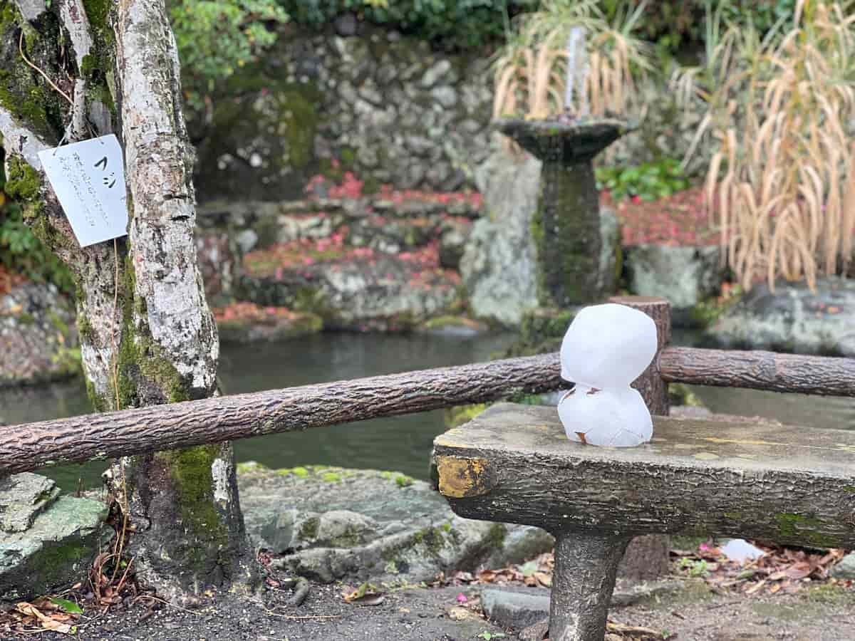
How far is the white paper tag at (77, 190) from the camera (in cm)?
291.6
